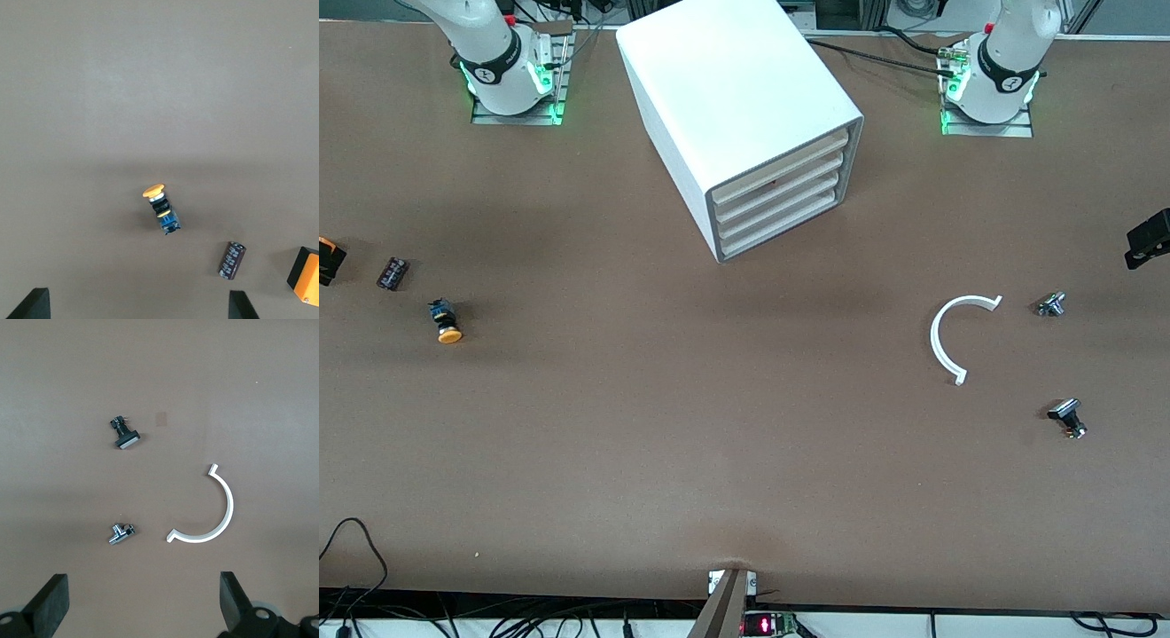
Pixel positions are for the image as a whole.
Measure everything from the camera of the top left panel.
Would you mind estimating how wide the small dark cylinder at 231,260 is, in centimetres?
3.4
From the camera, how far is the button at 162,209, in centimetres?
50.0
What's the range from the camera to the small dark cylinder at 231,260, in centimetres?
52.6
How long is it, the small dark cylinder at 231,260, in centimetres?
6.8
